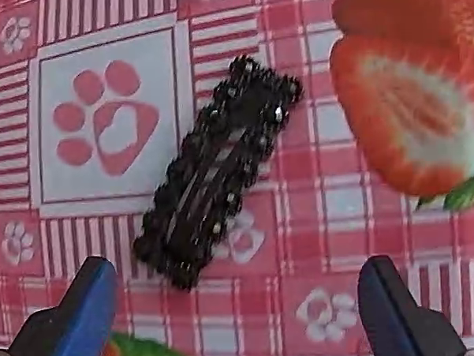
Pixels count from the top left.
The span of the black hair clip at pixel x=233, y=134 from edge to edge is 1.0 inches.
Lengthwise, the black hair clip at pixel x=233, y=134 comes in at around 3.1 inches.
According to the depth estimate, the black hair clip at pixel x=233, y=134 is 6.3 inches from the camera.
